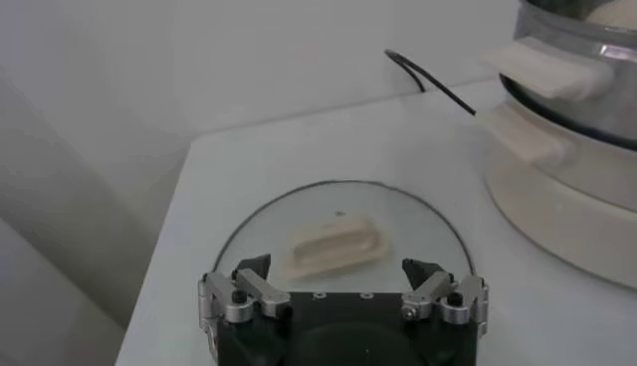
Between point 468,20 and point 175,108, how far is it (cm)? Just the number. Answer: 53.4
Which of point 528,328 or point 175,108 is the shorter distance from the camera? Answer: point 528,328
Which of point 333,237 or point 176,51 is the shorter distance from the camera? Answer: point 333,237
